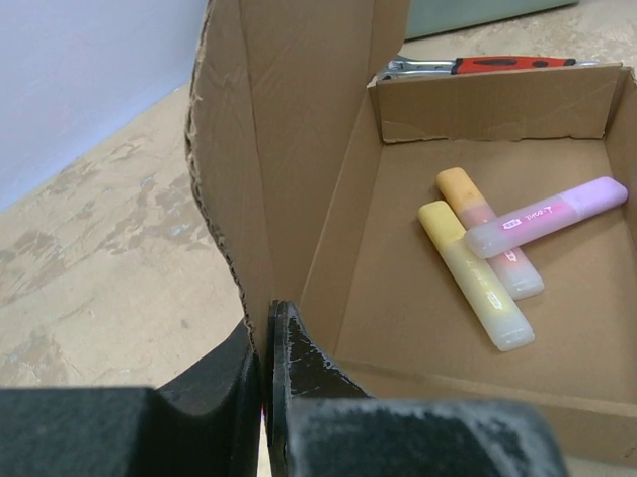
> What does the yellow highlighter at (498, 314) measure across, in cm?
2.2 centimetres
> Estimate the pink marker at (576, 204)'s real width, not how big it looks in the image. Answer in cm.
2.1 centimetres
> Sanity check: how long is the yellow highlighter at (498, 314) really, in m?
0.114 metres
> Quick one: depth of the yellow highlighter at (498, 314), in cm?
25.5 centimetres
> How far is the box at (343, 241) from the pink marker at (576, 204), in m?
0.154 metres
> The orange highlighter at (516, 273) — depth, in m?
0.267 metres
